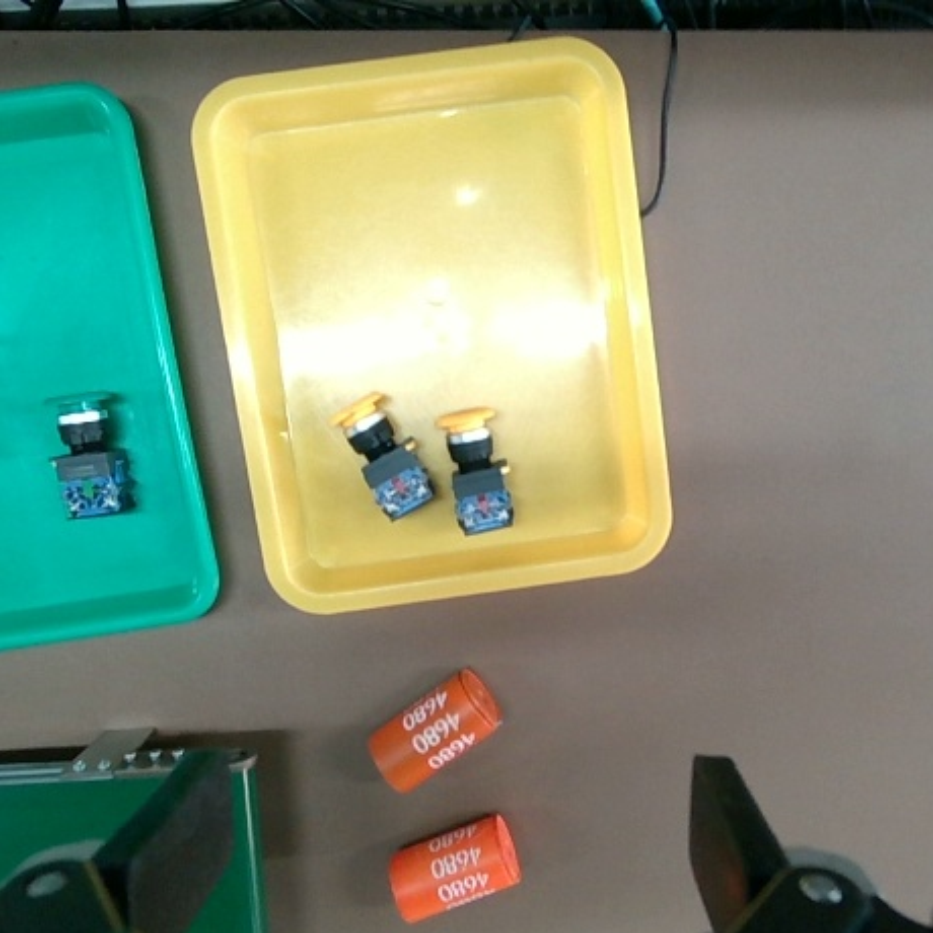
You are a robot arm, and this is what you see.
Question: 51 centimetres of clearance, enough for the yellow tray at column 422, row 218?
Answer: Yes

Question: What distance is the yellow tray at column 422, row 218 from the camera at? Report lengths in centimetres.
Answer: 50.5 centimetres

